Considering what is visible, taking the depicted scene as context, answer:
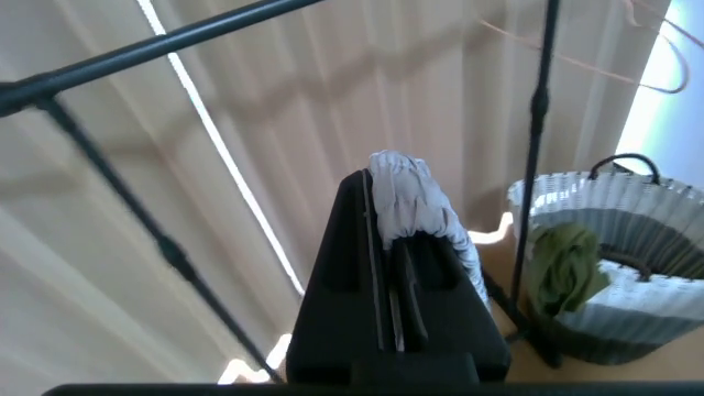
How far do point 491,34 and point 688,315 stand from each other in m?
0.743

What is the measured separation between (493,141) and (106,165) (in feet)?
3.210

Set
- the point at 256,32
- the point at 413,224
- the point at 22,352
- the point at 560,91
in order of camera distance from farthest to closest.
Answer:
the point at 560,91
the point at 22,352
the point at 256,32
the point at 413,224

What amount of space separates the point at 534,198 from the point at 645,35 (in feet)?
2.089

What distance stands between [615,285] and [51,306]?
1270 millimetres

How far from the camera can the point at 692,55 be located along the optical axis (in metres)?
1.065

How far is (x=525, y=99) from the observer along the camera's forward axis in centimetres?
103.5

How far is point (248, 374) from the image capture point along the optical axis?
124.4cm

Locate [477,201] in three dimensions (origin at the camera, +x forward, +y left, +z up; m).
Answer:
(1.208, -0.446, -0.016)

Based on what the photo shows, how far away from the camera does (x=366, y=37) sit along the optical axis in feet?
2.386

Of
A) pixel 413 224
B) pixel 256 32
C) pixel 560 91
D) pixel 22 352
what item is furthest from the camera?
pixel 560 91

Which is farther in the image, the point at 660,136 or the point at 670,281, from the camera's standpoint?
the point at 660,136

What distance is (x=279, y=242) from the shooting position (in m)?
0.938

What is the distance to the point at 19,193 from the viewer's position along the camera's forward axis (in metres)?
0.635

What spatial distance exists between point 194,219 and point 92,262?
0.729 feet

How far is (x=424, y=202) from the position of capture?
92 mm

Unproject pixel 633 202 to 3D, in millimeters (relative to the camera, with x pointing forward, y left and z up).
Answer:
(939, -764, -16)

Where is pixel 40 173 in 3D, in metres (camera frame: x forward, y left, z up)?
(0.641, 0.548, 0.042)

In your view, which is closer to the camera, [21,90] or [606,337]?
[21,90]

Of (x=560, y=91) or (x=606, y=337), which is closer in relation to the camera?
(x=606, y=337)

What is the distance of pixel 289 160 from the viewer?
2.806 feet

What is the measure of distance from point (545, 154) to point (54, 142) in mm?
1350

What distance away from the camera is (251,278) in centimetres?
103.9
